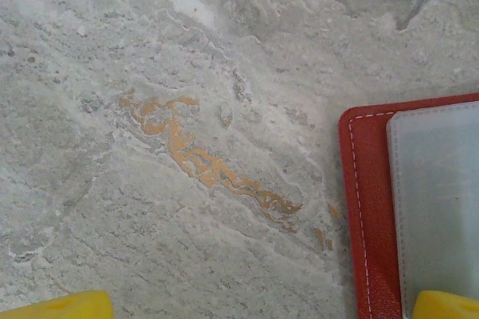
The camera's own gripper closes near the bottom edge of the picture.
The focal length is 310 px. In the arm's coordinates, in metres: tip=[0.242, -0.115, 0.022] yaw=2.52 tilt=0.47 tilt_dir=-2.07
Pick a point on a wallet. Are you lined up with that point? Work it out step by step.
Wallet: pixel (363, 125)
Going straight down, the gripper lands at: (265, 297)
Gap right in the picture ≈ 0.031 m
Gap up in the picture ≈ 0.056 m
Picture right, in the arm's axes = (cos(yaw), sin(yaw)) = (cos(2.52), sin(2.52)) = (-0.813, 0.582)
Picture up, in the arm's axes = (-sin(yaw), cos(yaw)) = (-0.582, -0.813)
Move = gap right × picture right + gap up × picture up = 0.031 × (-0.813, 0.582) + 0.056 × (-0.582, -0.813) = (-0.058, -0.027) m
Goal = tip + move = (0.242, -0.115) + (-0.058, -0.027) = (0.184, -0.142) m
Length of the move = √((-0.058)² + (-0.027)²) = 0.064 m
Lined up (within 0.02 m)? 0.064 ≥ 0.02, so no
